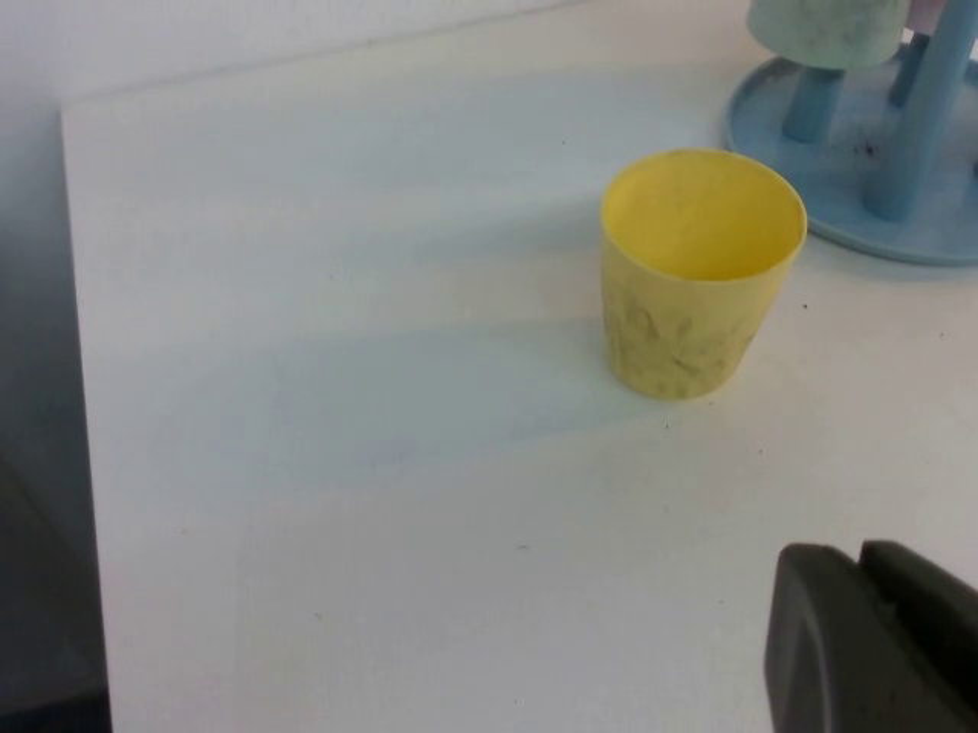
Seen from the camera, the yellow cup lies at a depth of 402 mm.
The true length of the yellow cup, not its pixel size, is 102 mm.
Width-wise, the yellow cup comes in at 71 mm.
